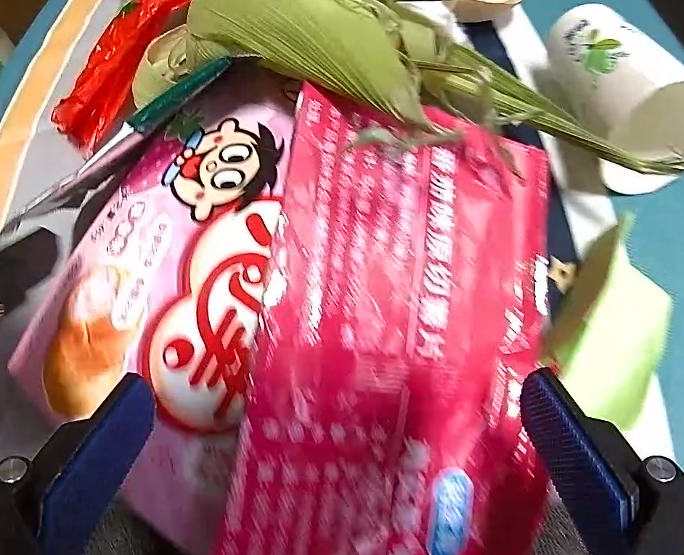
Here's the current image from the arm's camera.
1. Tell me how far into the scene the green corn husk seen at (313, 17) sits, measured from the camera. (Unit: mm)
133
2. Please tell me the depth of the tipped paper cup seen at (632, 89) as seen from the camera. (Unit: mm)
140
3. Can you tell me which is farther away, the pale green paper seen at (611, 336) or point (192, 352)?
pale green paper seen at (611, 336)
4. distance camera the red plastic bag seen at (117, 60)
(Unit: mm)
215
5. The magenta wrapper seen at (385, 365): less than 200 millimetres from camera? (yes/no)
yes
